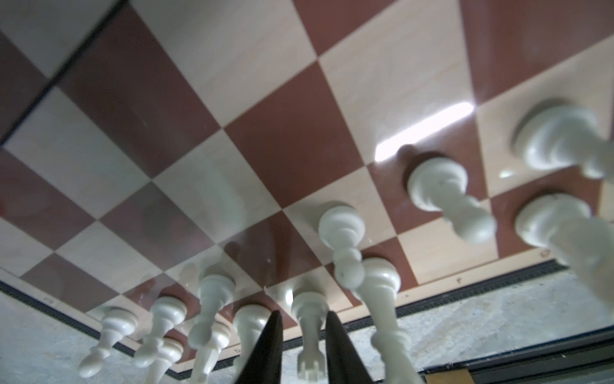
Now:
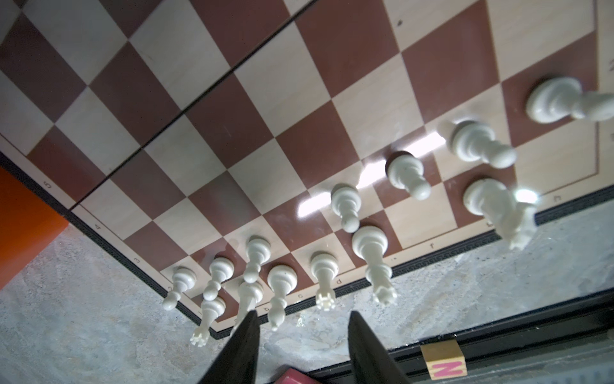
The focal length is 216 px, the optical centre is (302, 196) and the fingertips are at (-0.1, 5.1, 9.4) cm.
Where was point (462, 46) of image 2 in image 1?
out of view
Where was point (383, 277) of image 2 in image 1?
[401, 356]
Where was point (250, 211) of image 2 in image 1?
[198, 238]
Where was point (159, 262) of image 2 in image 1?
[81, 302]
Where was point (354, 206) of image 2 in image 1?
[355, 239]
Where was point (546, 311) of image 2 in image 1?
[579, 339]
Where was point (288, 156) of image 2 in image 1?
[248, 158]
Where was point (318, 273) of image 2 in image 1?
[302, 322]
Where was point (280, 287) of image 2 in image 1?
[250, 339]
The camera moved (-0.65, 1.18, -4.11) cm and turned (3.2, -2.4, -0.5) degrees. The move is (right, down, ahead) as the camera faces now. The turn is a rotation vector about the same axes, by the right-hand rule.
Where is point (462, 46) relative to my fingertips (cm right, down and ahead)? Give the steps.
In image 1: out of view, so can't triangulate
Depth ≈ 8.4 cm
Right of the camera ≈ 6.2 cm
Down from the camera ≈ -5.5 cm
From the fingertips = (right, down, depth) - fingertips = (6.2, -5.5, 8.4) - (-0.1, 5.1, 9.4) = (6.3, -10.6, -1.0) cm
Between the fingers? no
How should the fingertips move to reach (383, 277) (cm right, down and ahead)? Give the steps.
In image 1: (401, 356)
Lens distortion: small
Corrected for the turn = (401, 356) rotated by (-3.2, 2.4, 0.5) degrees = (415, 380)
Shift in y = 380 - 277 = 103 px
Pixels from centre = 380 - 196 = 184 px
Depth = (focal length × move down - pixels from centre × move ahead) / shift = (216 × 1.18 - 184 × (-4.11)) / 103 = (254.88 - (-756.24)) / 103 = 1011.12 / 103 = 9.8 cm
Right of the camera ≈ 3.7 cm
Down from the camera ≈ 3.4 cm
From the fingertips = (right, down, depth) - fingertips = (3.7, 3.4, 9.8) - (-0.1, 5.1, 9.4) = (3.8, -1.7, 0.4) cm
Between the fingers? maybe
